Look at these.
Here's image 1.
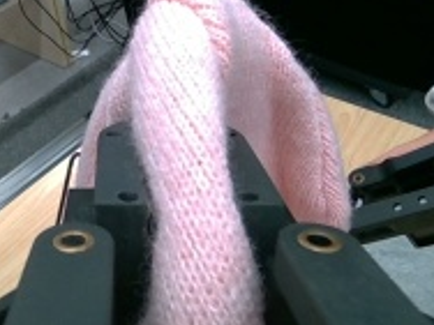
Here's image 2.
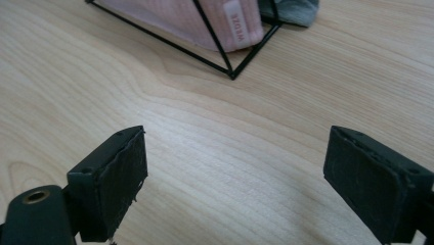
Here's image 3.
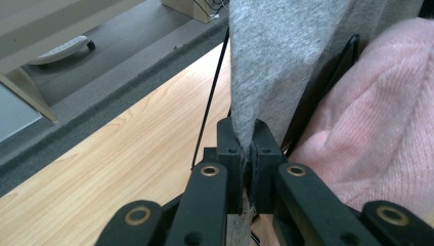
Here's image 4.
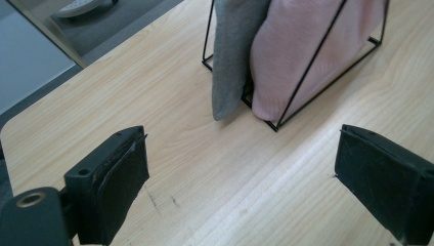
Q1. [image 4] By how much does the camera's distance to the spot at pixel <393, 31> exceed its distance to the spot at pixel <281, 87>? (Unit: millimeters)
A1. Around 83 millimetres deeper.

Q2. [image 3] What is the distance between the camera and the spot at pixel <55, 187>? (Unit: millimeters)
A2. The spot at pixel <55, 187> sits about 292 millimetres away.

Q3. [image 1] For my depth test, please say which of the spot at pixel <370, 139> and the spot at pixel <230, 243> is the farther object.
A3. The spot at pixel <370, 139>, I'd say.

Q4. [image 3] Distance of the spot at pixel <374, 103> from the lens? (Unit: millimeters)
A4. The depth is 107 millimetres.

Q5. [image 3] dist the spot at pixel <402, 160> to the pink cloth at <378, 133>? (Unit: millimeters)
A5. Around 22 millimetres, point to point.

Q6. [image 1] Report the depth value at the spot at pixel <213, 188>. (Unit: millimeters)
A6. Somewhere near 85 millimetres.

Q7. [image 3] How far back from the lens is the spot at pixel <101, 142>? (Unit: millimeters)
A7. 328 millimetres.

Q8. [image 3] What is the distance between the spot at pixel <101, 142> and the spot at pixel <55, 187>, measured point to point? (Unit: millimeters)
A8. They're about 80 millimetres apart.

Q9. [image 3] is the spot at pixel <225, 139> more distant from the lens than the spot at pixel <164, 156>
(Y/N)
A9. N

